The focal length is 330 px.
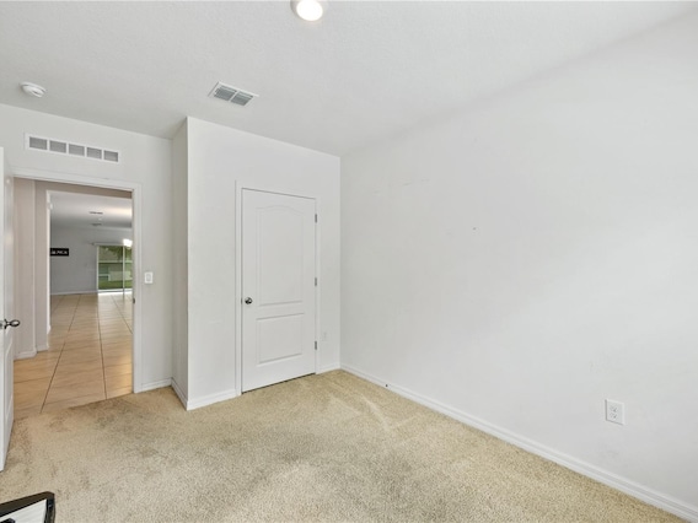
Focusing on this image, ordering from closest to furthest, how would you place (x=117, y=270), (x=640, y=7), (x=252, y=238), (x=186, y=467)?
(x=640, y=7) < (x=186, y=467) < (x=252, y=238) < (x=117, y=270)

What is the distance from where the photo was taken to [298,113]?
9.21 feet

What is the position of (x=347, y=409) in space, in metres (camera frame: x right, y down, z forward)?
(-0.01, 1.30, 2.89)

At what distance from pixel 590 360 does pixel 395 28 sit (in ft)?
7.35

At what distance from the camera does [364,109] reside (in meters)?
2.74

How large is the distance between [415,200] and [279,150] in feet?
5.01

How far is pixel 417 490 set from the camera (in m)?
1.89

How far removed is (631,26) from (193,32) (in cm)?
236

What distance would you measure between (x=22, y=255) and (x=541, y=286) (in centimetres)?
596

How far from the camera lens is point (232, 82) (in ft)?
7.61

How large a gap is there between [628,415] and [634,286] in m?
0.74

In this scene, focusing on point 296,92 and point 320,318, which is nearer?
point 296,92

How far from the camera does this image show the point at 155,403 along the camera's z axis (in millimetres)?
3003

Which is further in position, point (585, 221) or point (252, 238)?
point (252, 238)

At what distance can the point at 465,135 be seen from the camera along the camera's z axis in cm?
265

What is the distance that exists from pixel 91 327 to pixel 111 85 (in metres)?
5.69

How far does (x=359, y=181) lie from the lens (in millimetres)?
3671

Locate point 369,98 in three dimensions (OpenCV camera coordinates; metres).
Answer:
(0.16, -1.26, 2.54)

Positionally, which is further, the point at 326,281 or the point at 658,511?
the point at 326,281

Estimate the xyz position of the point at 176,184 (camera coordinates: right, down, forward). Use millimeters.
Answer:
(-1703, -758, 3276)

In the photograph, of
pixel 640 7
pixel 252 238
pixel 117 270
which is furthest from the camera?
pixel 117 270

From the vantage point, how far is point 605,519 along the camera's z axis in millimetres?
1668

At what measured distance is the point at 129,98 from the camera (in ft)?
8.31
